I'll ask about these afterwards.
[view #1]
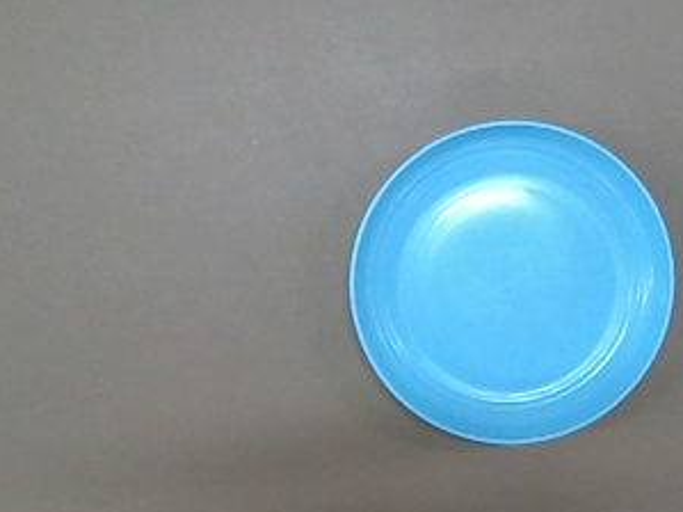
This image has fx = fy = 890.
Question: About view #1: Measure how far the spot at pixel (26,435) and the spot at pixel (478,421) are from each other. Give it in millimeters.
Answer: Approximately 292 mm.

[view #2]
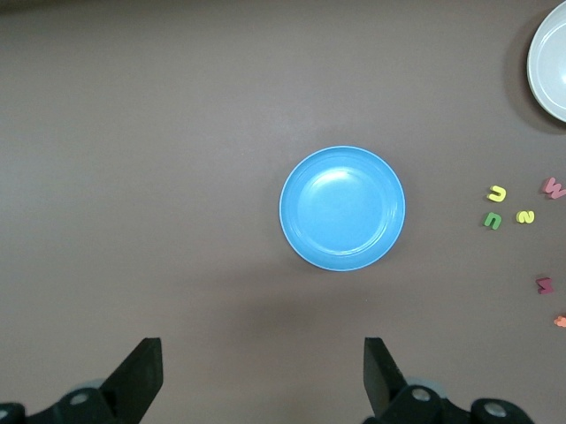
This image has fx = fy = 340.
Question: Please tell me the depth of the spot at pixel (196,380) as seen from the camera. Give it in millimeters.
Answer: Approximately 589 mm.

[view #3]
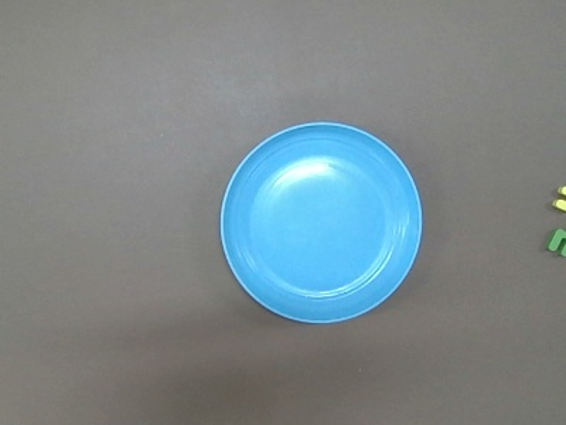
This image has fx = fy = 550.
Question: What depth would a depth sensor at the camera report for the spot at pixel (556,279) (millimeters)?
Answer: Approximately 591 mm.

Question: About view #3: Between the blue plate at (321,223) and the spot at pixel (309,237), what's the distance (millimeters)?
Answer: Approximately 19 mm.

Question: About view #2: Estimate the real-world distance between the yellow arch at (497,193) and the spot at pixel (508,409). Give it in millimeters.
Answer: Approximately 548 mm.

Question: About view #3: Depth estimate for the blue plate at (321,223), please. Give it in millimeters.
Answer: Approximately 561 mm.

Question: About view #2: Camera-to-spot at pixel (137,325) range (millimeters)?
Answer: Approximately 582 mm.

